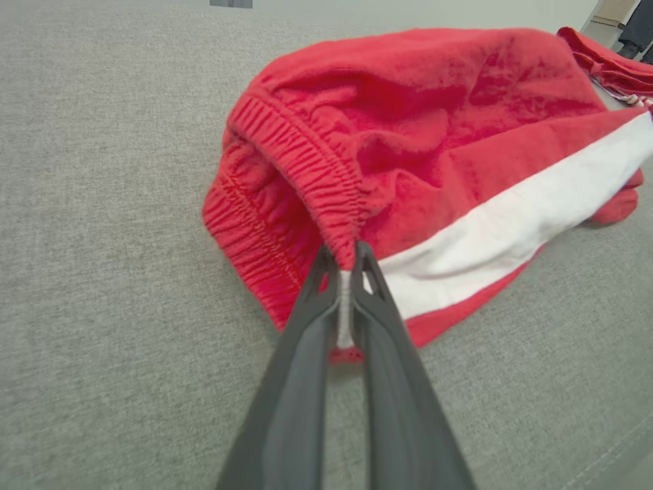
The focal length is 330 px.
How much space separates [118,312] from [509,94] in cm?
20.4

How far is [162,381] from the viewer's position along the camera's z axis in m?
0.113

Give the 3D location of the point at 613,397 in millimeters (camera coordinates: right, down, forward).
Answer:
(138, 74, 154)

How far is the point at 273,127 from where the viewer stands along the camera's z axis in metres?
0.107

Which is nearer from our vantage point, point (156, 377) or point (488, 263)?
point (156, 377)

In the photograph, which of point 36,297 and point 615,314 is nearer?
point 36,297

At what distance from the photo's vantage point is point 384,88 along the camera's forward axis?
0.123 meters

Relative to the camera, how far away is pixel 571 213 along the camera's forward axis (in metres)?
0.158

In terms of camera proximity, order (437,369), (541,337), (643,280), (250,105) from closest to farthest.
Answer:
(250,105) < (437,369) < (541,337) < (643,280)

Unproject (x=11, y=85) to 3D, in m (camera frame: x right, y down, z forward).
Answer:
(-0.176, -0.089, 0.176)

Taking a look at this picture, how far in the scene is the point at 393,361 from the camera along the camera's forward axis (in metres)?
0.065

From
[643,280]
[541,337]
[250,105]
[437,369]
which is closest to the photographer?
[250,105]

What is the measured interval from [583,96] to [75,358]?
0.264 m

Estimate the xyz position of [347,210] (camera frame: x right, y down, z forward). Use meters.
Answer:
(0.006, -0.010, 0.100)

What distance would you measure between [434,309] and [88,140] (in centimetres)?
18.1

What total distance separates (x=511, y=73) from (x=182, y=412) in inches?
8.07

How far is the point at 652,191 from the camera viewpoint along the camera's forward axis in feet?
0.844

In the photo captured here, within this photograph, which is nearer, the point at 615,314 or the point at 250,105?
the point at 250,105

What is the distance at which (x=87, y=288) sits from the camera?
0.401 feet

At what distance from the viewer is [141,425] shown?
0.106 meters

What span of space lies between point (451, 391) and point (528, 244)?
74mm

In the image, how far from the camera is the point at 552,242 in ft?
0.630

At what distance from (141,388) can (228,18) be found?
0.313 meters
